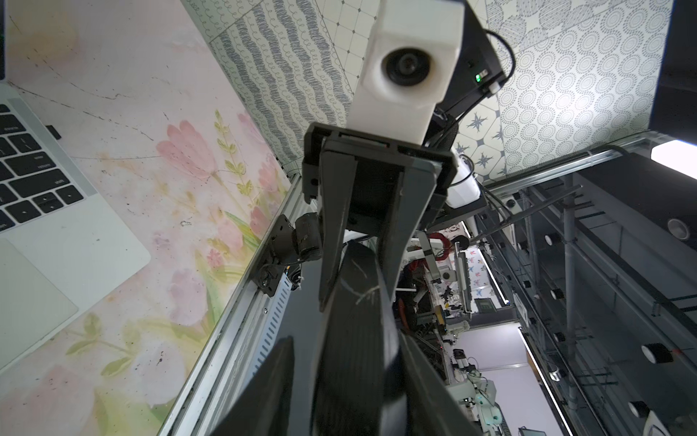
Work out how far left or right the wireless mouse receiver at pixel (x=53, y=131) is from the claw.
31.8 centimetres left.
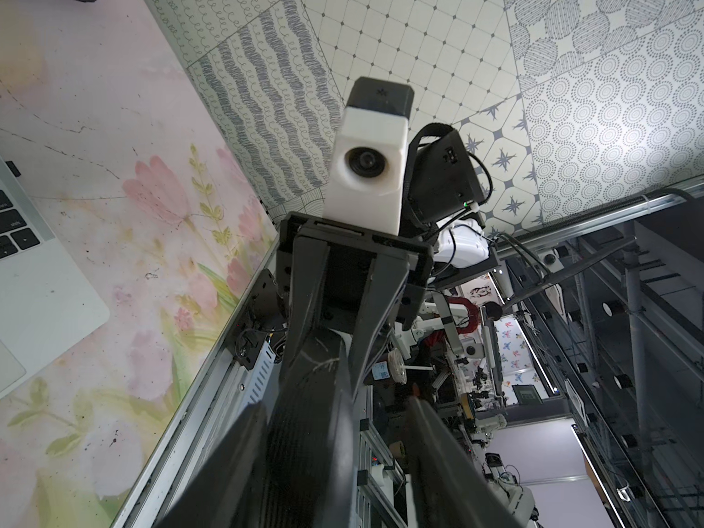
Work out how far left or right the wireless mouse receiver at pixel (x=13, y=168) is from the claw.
31.5 centimetres left.
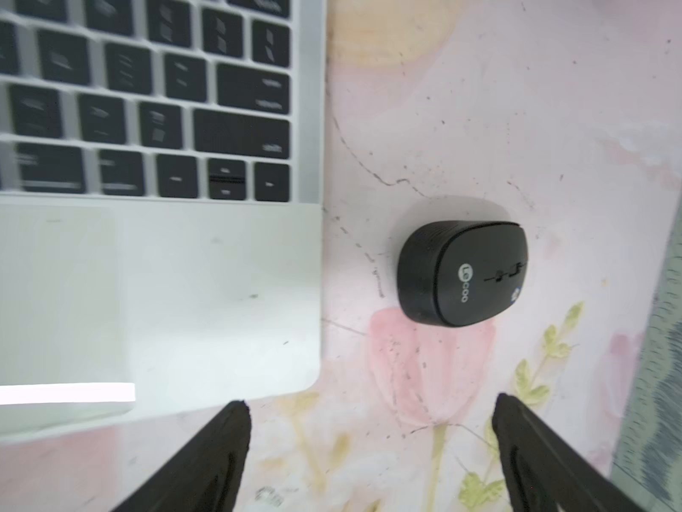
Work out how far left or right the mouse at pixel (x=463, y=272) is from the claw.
5.1 centimetres right.
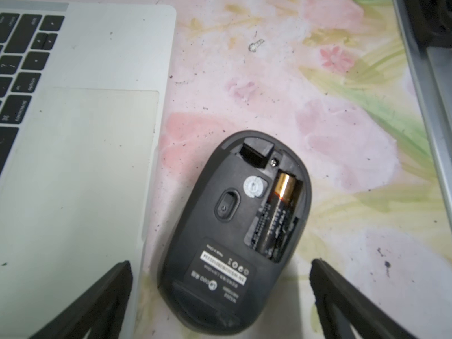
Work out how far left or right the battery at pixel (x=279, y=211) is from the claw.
2.8 centimetres right.
